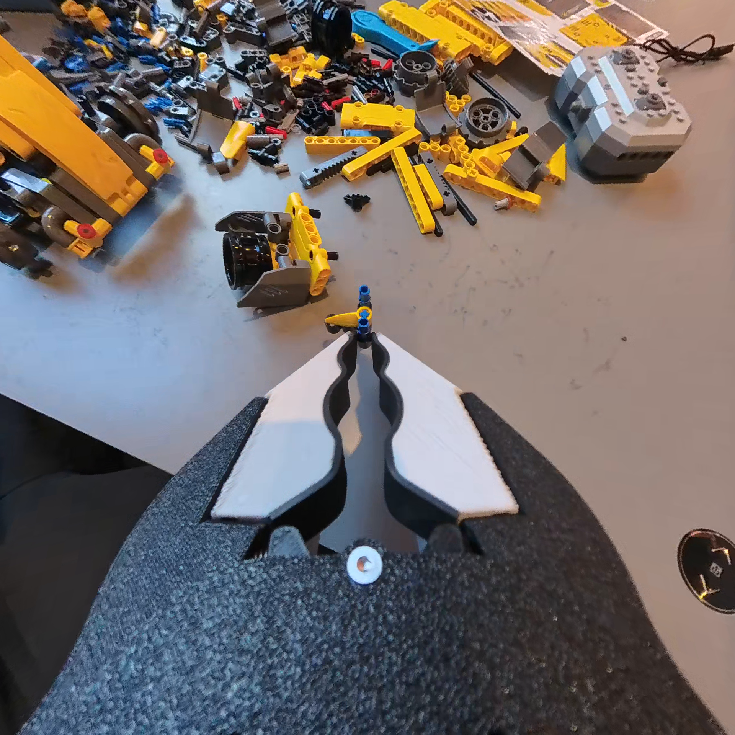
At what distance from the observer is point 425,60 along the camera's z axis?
0.26 metres

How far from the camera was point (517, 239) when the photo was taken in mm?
212

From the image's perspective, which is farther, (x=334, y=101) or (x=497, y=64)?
(x=497, y=64)

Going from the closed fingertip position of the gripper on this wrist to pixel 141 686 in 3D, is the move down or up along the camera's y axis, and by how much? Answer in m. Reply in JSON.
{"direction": "down", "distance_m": 0.055}

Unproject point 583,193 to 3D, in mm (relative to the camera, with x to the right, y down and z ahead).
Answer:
(160, -129, 228)

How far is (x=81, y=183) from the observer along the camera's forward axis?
16.6cm

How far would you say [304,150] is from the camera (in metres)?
0.23

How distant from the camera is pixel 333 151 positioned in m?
0.23

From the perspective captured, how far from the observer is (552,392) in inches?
6.95

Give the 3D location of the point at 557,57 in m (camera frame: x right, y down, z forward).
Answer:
(0.166, -0.271, 0.270)

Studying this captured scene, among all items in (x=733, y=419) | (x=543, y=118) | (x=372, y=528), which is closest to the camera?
(x=372, y=528)

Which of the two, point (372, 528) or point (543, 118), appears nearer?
point (372, 528)

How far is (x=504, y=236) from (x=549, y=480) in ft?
0.63

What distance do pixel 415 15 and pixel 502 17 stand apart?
3.35 inches

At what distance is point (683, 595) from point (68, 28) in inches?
22.85

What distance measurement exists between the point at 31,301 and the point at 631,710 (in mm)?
287

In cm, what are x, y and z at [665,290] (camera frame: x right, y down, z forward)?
(19.5, -5.0, 20.2)

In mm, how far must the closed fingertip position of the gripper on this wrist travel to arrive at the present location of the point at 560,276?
144

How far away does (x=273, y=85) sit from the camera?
0.23m

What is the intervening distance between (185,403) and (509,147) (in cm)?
28.4

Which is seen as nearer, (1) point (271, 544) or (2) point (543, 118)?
(1) point (271, 544)

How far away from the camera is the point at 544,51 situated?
0.27 metres

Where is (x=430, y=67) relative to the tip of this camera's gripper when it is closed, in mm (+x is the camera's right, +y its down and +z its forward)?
(53, -233, 101)

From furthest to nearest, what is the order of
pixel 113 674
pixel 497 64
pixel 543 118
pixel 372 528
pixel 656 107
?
pixel 497 64 > pixel 543 118 > pixel 656 107 > pixel 372 528 > pixel 113 674

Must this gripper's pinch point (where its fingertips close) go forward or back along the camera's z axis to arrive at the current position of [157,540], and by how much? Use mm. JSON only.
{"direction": "back", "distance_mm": 94}

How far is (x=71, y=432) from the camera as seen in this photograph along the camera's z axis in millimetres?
284

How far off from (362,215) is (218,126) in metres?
0.13
